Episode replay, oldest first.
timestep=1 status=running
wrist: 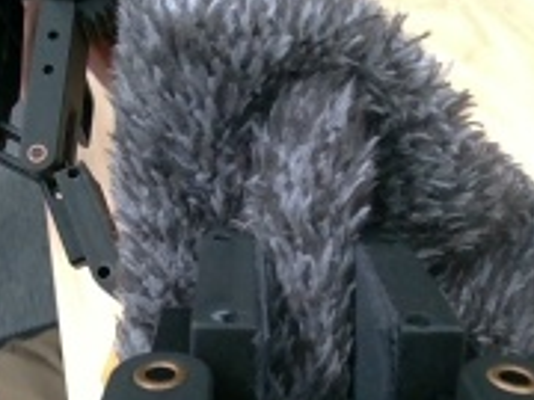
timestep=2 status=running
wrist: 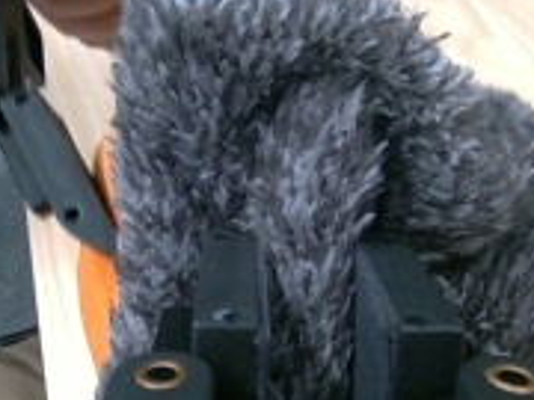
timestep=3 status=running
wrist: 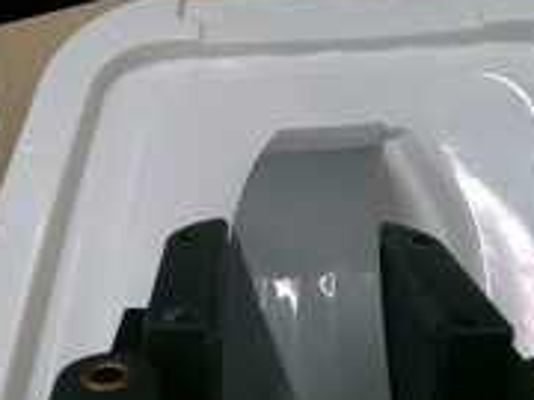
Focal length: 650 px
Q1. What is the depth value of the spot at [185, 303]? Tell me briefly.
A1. Roughly 0.082 m.

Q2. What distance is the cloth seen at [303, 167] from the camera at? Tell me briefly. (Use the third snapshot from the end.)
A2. 0.085 m or so.

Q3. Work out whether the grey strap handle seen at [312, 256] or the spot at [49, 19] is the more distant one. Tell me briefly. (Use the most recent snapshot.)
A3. The spot at [49, 19], by depth.

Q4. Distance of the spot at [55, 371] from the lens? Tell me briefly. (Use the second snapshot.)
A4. 0.263 m from the camera.

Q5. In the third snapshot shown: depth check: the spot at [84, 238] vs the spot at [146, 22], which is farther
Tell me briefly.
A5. The spot at [146, 22] is more distant.

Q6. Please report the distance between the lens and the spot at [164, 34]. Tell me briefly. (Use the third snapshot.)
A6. Around 0.246 m.

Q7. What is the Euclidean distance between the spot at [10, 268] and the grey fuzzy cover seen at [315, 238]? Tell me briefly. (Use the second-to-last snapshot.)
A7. 1.266 m

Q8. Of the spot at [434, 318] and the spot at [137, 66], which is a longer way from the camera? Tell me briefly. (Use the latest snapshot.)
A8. Farther: the spot at [137, 66]

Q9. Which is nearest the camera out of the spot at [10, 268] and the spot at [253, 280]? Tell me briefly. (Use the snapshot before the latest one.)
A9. The spot at [253, 280] is closest.

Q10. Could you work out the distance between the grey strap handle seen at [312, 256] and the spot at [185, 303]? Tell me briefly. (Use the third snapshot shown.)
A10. Roughly 0.033 m.

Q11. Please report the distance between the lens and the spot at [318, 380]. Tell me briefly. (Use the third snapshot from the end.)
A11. Roughly 0.087 m.

